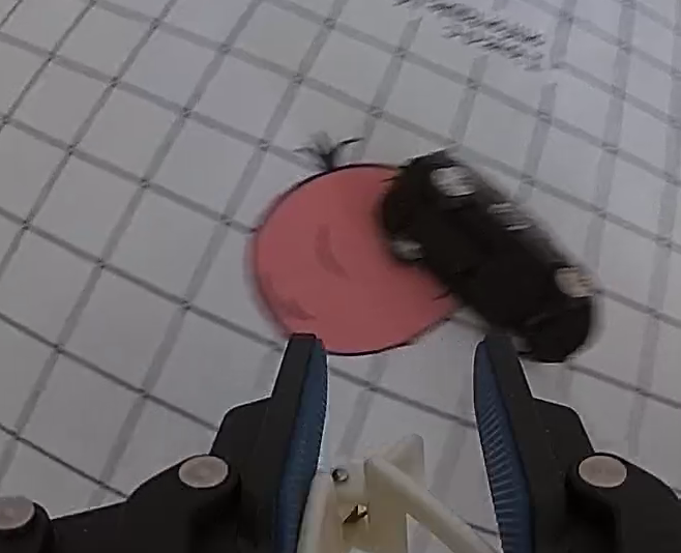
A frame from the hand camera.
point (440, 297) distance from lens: 19.2 cm
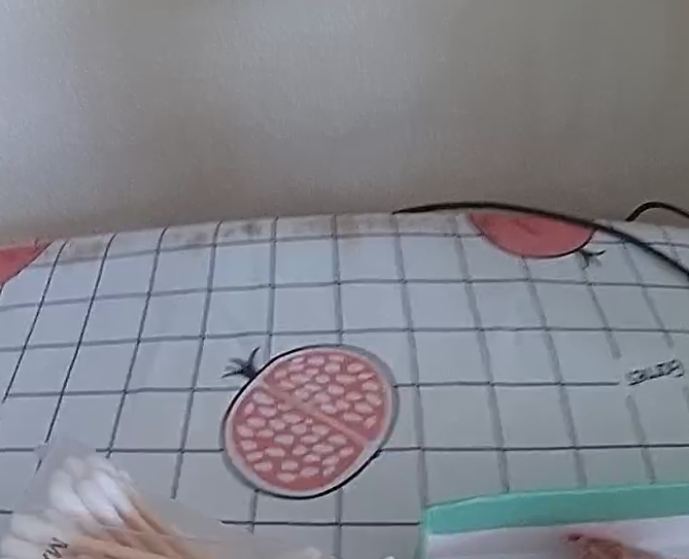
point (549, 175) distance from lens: 37.5 cm
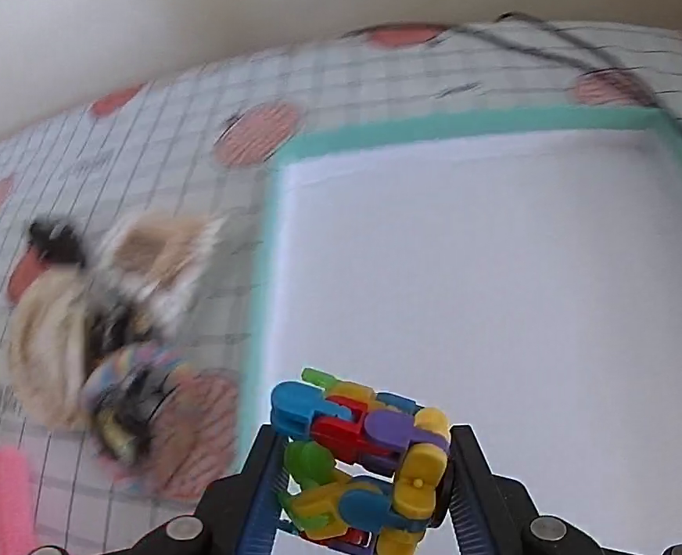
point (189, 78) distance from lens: 40.3 cm
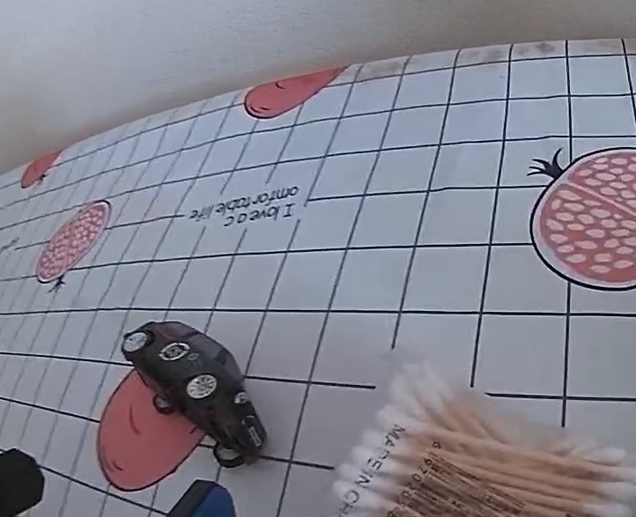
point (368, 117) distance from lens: 26.7 cm
